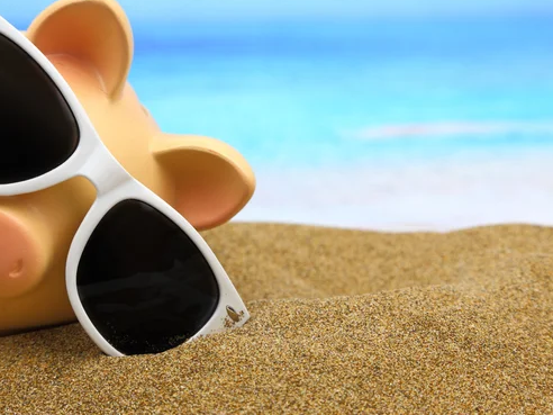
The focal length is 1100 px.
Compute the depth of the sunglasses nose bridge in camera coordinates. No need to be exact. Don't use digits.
Thirty-seven centimetres
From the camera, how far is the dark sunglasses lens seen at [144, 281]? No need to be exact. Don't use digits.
Thirty-nine centimetres
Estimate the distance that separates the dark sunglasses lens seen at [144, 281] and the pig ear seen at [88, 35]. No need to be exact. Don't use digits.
Nine centimetres
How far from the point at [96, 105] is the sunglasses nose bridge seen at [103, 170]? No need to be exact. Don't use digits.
Three centimetres
